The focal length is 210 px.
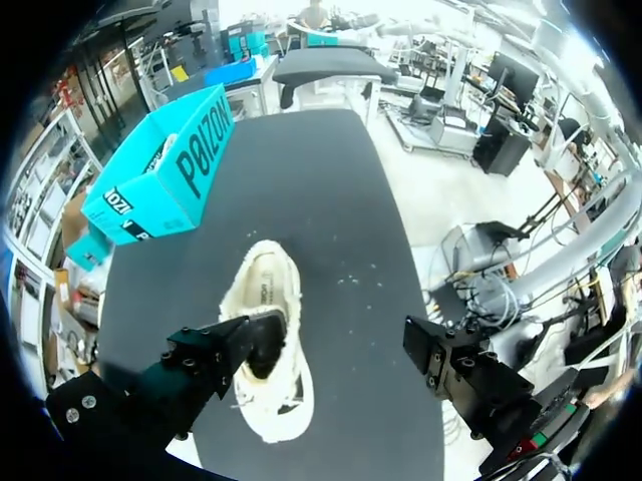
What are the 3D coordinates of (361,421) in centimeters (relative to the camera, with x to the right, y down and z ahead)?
(4.6, 23.6, 21.1)

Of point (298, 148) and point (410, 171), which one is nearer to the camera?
point (298, 148)

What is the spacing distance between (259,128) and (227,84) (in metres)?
0.85

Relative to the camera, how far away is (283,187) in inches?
15.62

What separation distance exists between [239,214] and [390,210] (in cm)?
28.0

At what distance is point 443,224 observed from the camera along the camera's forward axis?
1.29m

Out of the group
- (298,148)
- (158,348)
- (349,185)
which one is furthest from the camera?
(298,148)

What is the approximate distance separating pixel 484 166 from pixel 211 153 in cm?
213.8

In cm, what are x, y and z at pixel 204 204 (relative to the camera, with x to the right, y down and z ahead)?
(-24.7, -8.4, 37.0)

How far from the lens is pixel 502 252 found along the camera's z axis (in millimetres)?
838

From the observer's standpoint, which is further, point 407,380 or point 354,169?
point 354,169

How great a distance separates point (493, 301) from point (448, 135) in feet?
4.66

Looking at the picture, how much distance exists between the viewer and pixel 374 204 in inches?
15.21

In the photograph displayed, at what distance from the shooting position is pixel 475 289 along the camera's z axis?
0.81m

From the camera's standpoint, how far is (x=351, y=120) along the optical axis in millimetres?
549

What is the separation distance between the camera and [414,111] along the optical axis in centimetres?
170.7

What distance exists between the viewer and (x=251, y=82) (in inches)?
35.35

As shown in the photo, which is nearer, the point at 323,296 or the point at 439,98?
the point at 323,296

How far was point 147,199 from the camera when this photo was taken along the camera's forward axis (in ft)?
0.82

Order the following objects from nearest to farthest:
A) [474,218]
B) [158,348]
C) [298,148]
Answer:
[158,348], [298,148], [474,218]

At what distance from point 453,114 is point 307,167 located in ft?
6.04

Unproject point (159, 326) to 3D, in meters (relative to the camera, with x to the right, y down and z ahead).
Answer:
(-0.280, 0.133, 0.254)

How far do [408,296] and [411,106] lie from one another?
2.22m
